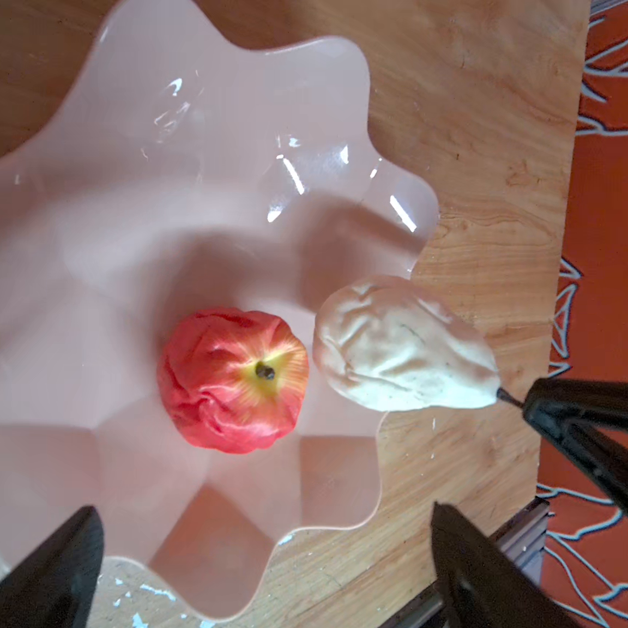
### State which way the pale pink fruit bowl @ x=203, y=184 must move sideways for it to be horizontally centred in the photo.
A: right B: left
A

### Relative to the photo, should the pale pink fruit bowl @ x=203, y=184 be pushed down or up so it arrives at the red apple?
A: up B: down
B

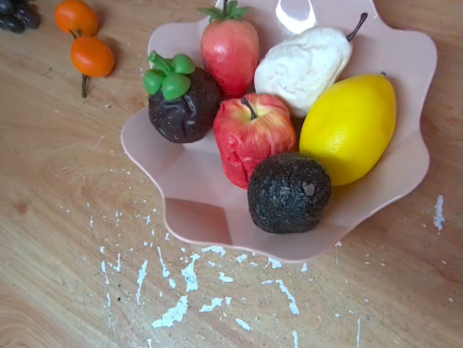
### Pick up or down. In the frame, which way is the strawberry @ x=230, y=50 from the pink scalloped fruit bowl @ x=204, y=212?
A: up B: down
A

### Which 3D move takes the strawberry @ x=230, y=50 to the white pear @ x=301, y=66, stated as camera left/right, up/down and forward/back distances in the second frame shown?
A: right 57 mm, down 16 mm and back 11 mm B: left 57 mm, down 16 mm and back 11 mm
A

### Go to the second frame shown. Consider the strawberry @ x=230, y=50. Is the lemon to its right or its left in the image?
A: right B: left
A

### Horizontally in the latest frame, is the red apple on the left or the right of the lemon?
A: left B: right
A

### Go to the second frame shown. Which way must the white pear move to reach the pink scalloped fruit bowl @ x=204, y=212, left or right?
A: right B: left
B

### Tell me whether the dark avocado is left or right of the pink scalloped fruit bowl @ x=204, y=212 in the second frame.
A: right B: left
A

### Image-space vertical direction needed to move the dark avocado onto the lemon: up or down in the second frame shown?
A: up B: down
A

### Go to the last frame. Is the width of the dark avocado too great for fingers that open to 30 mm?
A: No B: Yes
B

